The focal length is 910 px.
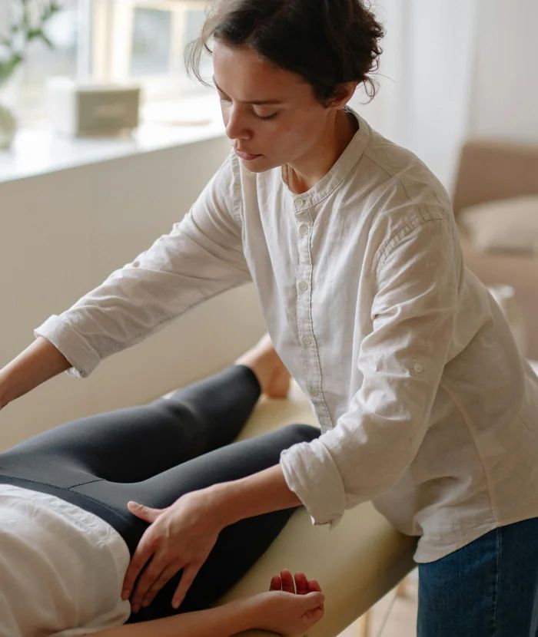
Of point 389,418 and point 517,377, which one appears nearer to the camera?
point 389,418

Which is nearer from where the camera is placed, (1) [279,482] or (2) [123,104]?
(1) [279,482]

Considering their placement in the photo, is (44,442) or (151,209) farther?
(151,209)

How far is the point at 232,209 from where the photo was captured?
1395 mm

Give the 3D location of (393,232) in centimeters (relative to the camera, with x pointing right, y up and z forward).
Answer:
(16, 11, 114)

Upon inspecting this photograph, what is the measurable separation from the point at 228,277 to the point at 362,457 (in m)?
0.52

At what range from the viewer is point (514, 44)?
10.2 ft

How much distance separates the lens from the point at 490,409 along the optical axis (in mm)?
1268

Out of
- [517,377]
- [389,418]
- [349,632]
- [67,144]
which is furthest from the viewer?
[67,144]

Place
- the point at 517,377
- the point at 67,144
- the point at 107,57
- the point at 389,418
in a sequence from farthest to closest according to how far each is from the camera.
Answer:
1. the point at 107,57
2. the point at 67,144
3. the point at 517,377
4. the point at 389,418

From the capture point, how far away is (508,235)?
3188 mm

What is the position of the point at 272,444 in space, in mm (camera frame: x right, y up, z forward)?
(6, -210, 1517)

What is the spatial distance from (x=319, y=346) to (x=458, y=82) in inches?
77.9

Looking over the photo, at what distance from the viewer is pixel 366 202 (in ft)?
3.90

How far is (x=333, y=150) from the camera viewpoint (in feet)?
4.03

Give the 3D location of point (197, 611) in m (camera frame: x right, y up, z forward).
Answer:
(-0.09, -0.39, 1.21)

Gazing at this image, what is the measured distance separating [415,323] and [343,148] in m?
0.29

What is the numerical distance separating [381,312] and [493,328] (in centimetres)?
24

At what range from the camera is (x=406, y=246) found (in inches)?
44.1

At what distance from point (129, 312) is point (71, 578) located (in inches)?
16.8

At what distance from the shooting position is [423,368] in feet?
3.55

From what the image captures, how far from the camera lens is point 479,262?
3217 mm

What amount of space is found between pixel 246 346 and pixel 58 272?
95 centimetres
